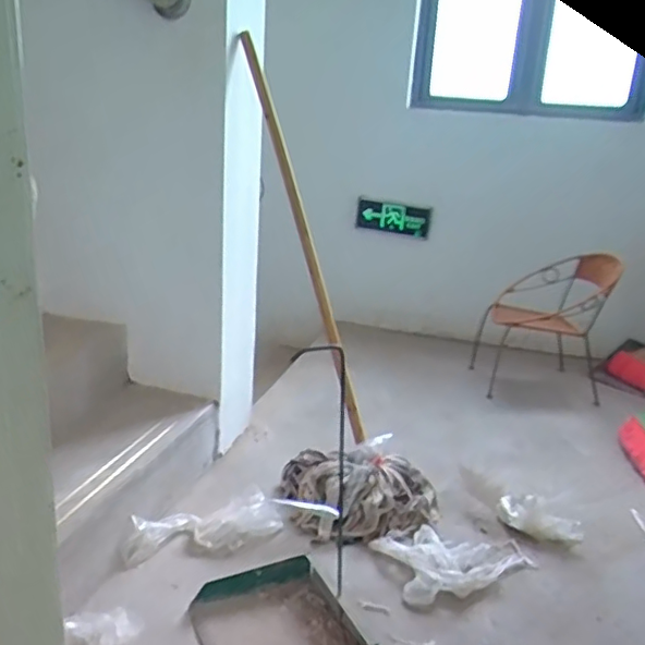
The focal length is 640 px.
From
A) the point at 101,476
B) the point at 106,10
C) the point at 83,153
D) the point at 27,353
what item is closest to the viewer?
the point at 27,353

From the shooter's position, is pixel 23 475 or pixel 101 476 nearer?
pixel 23 475

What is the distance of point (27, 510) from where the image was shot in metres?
0.322

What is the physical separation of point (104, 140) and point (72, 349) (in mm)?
560

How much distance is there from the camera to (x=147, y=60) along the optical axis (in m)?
1.531

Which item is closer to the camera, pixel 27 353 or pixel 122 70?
pixel 27 353

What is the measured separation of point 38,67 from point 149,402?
0.901m

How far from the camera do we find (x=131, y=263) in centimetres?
170.8

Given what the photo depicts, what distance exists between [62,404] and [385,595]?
999mm

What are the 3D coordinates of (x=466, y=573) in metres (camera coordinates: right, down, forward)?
(0.304, 0.529, 1.353)

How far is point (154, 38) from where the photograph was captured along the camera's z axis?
59.19 inches

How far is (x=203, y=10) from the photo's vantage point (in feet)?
4.783

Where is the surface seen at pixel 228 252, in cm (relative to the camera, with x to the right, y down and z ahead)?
(-24.6, -18.4, 167.8)

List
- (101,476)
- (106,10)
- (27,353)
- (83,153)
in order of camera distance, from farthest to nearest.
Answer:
(83,153)
(106,10)
(101,476)
(27,353)

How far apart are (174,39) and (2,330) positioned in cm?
138.6

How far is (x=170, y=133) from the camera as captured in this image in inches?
62.40

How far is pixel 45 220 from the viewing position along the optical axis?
169.9cm

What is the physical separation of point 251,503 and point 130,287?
0.666 meters

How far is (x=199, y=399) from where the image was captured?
1781 millimetres

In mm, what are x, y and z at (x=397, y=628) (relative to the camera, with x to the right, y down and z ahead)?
(145, 594, 1248)

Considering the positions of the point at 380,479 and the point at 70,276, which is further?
the point at 70,276

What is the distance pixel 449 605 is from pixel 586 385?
5.417 feet

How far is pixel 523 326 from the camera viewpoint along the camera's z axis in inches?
101.24
